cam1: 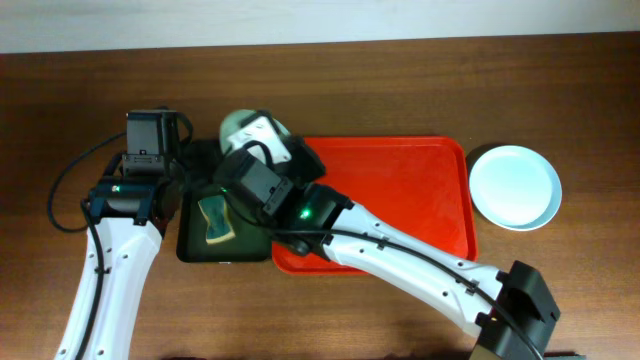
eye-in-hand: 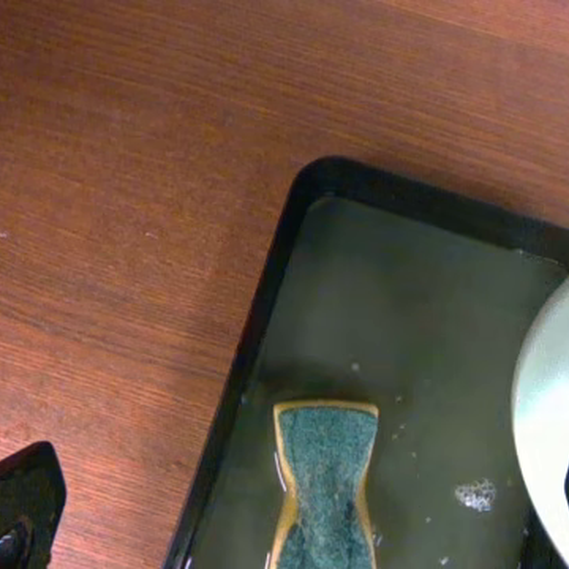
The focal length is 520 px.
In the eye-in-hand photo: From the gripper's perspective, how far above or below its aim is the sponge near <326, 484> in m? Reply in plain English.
It's 0.132 m down.

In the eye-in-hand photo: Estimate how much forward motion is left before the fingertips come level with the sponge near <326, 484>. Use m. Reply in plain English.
0.118 m in the pointing direction.

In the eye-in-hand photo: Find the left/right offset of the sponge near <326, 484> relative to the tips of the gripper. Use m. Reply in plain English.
0.004 m right or so.

